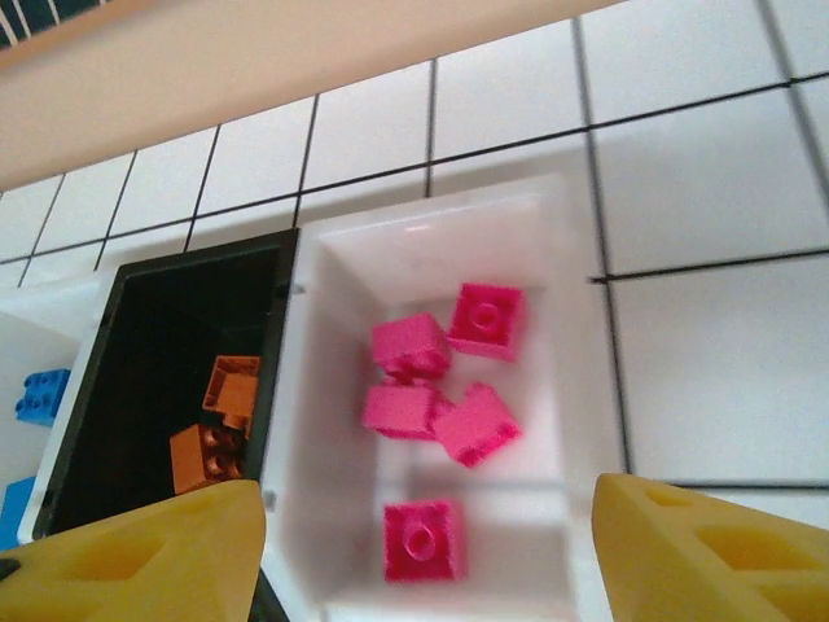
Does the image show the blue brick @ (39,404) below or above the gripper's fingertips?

above

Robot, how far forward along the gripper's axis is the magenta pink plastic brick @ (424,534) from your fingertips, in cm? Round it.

9

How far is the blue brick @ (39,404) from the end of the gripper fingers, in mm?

331

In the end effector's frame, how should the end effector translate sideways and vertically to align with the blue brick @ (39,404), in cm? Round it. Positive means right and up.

[-24, -12]

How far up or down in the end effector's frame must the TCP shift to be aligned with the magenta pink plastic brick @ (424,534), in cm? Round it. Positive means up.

-11

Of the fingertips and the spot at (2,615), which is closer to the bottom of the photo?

the spot at (2,615)

